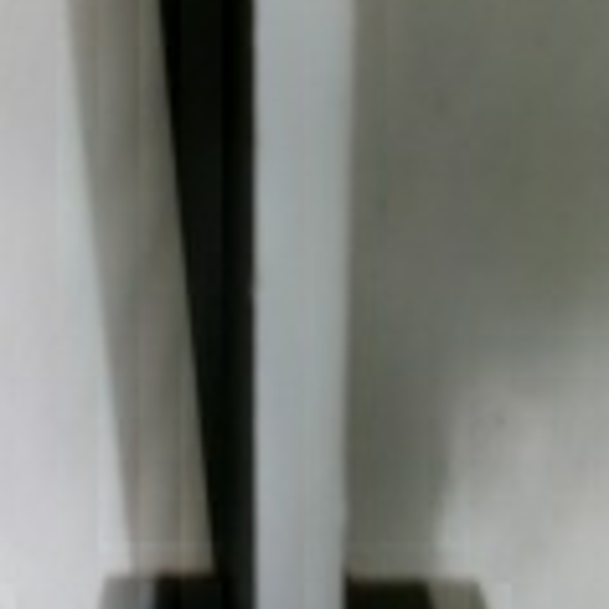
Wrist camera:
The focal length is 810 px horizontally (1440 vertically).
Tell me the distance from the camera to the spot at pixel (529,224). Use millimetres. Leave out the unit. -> 82
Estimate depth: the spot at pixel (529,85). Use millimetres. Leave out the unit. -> 80
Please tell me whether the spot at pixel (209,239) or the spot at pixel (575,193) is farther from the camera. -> spot at pixel (209,239)
